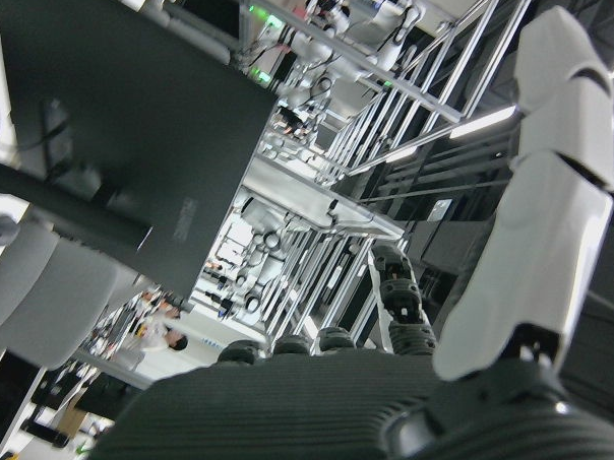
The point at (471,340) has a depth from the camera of 8 cm.
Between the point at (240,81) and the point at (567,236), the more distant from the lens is the point at (240,81).
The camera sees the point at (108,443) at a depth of 8 cm.
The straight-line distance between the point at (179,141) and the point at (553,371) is 53 cm.
